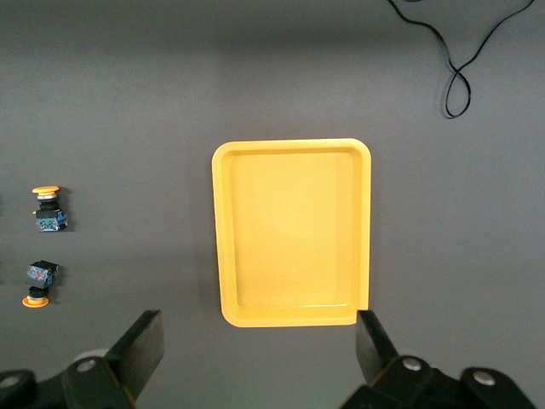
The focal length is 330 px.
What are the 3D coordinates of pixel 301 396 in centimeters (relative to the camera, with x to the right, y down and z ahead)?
(5.2, 38.3, 65.6)

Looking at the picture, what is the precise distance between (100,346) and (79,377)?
0.658 m

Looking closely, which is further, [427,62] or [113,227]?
[113,227]

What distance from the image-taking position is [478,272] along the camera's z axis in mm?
604

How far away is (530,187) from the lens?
0.575 metres

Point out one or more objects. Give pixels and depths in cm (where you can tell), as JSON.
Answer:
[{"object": "yellow tray", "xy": [294, 234], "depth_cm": 59.7}, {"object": "loose black cable", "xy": [458, 72]}]

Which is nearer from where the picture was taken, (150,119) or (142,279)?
(150,119)

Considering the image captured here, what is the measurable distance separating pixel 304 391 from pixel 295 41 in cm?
65.3

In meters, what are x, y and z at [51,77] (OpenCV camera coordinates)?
(-0.384, -0.221, 0.561)

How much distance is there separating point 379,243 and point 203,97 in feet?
1.321

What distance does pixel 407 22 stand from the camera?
1.753ft

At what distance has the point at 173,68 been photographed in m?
0.554

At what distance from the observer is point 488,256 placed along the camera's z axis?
0.598 m

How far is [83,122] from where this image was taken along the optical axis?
573 millimetres

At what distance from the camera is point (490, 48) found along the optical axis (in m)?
0.538

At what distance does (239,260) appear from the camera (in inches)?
23.91

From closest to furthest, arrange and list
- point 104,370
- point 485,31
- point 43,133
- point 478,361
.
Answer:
point 104,370 < point 485,31 < point 43,133 < point 478,361

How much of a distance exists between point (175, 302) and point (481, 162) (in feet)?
2.005
